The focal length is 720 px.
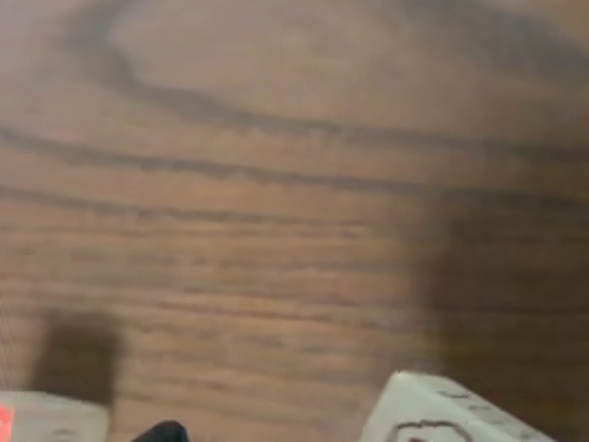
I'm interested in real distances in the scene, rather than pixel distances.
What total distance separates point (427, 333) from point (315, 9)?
0.091m

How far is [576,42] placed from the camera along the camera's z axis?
5.97 inches

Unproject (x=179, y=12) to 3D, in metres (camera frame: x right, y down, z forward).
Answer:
(-0.032, -0.060, 0.214)

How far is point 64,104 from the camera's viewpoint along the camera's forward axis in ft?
0.743

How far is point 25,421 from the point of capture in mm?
168

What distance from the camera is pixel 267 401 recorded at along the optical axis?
169 mm

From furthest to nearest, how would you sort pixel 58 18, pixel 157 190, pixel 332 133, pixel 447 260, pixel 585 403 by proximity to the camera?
pixel 58 18 > pixel 157 190 > pixel 332 133 > pixel 447 260 > pixel 585 403

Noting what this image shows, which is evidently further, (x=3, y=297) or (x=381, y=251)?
(x=3, y=297)

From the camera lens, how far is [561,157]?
0.148 metres

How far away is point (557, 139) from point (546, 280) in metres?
0.031

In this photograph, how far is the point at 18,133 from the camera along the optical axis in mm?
233

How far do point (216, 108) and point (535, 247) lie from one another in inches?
3.74

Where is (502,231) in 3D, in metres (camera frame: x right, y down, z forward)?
(0.045, 0.002, 0.150)

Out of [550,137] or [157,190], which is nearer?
[550,137]

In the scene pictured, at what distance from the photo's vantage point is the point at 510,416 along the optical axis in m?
0.136

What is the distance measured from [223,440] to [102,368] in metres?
0.042

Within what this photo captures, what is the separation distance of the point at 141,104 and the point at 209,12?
32 millimetres

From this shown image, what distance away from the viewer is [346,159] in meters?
0.174

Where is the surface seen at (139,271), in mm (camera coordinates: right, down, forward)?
(-39, 13, 197)

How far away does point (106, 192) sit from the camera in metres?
0.210

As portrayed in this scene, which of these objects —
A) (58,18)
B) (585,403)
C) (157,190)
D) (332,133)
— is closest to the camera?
(585,403)

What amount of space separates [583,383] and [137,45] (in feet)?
0.512
